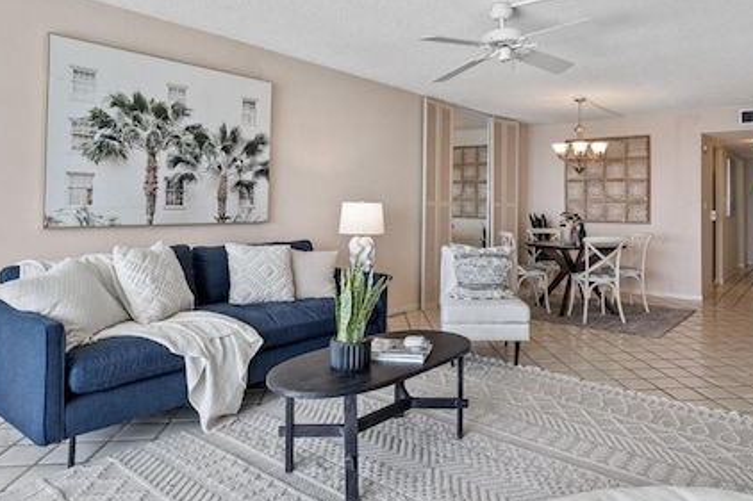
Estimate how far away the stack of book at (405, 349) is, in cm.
263.1
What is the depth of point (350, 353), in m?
2.395
